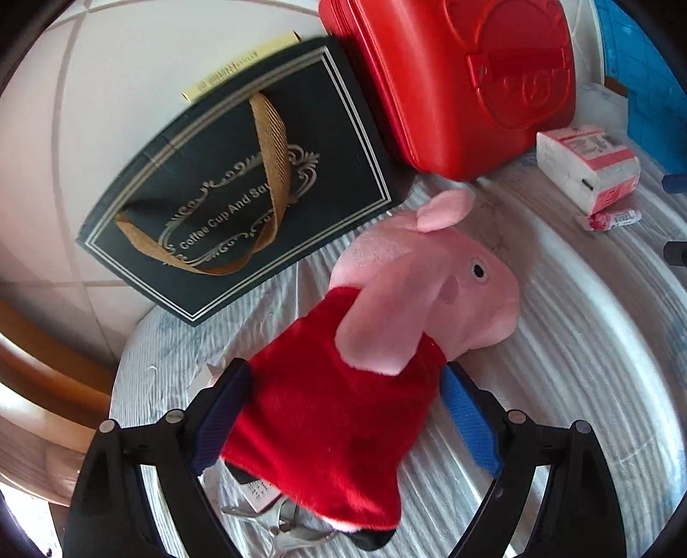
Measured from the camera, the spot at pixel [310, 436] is 0.088 m away.
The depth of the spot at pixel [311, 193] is 0.210 m.
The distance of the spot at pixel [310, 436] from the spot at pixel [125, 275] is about 0.237 m.
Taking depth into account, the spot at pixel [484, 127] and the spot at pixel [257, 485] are 0.322 m apart.
